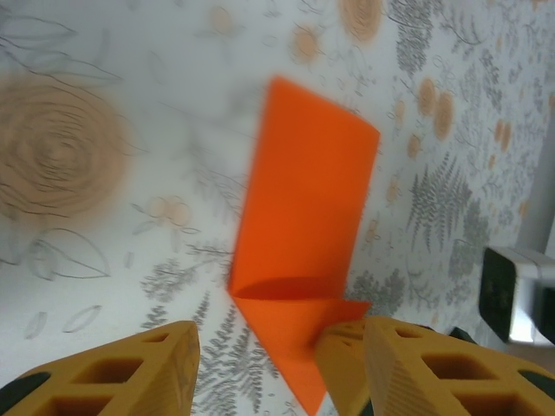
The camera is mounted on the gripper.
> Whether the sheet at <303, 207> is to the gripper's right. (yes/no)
yes
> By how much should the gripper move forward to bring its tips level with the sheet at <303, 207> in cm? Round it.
around 10 cm
